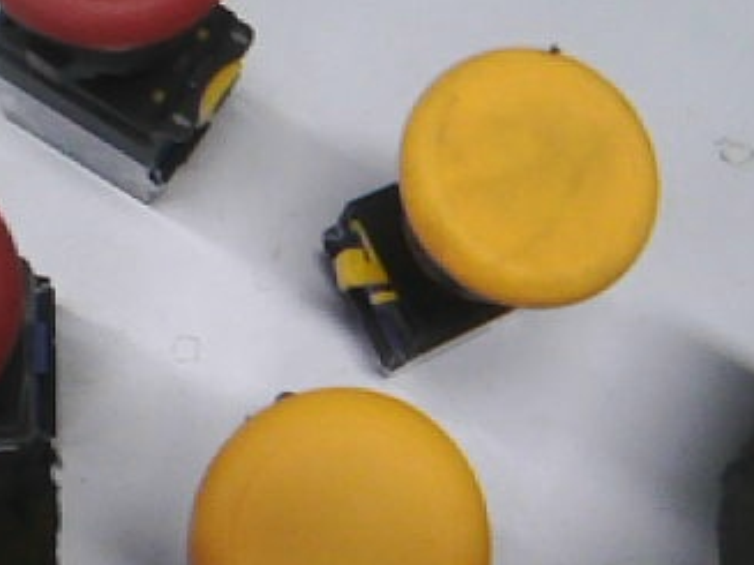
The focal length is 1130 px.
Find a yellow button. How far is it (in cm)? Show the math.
Pixel: (340, 540)
Opposite edges: (190, 547), (489, 547)
Apparent size = 489 - 190 = 299 px
True size ~ 3.8 cm
Depth = focal length * true size / apparent size = 1130 * 3.8 / 299 = 14.4 cm
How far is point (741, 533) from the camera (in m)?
0.11
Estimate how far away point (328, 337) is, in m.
0.22
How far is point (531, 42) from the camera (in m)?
0.25
